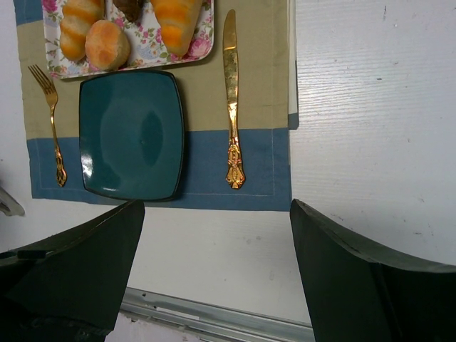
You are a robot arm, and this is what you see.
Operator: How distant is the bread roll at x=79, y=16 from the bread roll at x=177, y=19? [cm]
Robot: 16.1 cm.
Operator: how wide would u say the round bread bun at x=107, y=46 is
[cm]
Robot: 6.0 cm.
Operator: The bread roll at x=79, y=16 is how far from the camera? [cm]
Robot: 39.0 cm.
